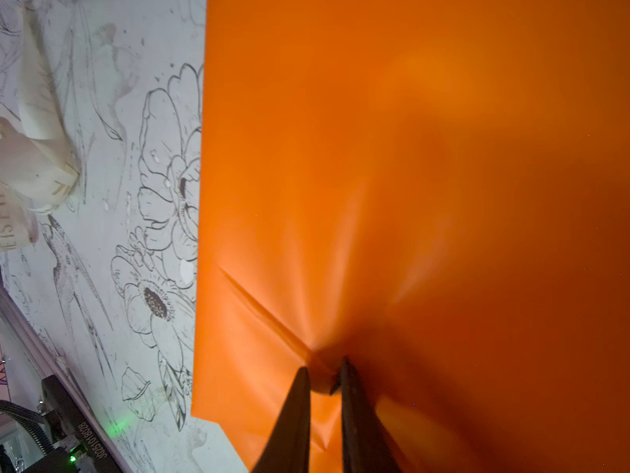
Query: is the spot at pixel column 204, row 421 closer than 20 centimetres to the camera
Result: yes
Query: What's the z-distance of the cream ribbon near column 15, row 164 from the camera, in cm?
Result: roughly 16.4 centimetres
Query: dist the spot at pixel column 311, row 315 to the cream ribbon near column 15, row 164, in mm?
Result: roughly 201 millimetres
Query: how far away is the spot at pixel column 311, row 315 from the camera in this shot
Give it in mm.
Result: roughly 94 millimetres
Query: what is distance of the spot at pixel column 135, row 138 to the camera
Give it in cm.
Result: roughly 13.8 centimetres
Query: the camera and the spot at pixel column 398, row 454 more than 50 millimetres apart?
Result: yes
